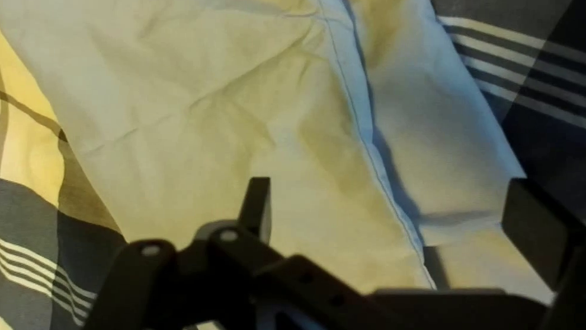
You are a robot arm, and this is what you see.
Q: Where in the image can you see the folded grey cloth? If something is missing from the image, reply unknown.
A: (205, 100)
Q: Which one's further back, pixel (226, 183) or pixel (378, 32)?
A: pixel (226, 183)
